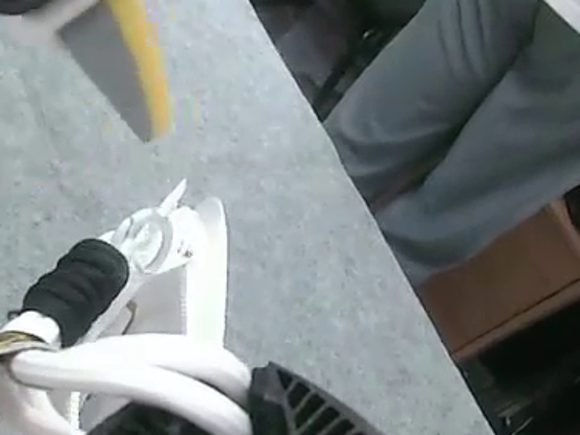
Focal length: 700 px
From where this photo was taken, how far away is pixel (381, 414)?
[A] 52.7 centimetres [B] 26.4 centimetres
[A] 52.7 centimetres
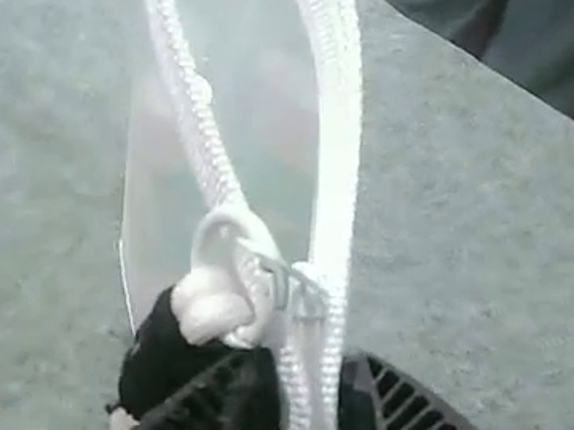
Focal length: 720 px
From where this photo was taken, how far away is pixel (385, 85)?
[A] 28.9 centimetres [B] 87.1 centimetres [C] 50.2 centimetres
[C] 50.2 centimetres
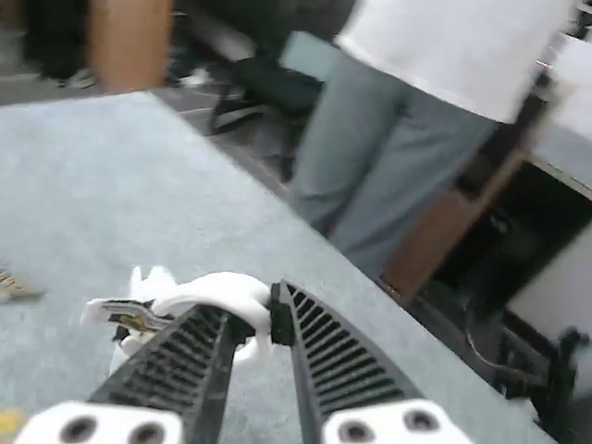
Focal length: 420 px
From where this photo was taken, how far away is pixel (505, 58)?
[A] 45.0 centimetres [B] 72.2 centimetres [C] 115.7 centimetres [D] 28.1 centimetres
[B] 72.2 centimetres
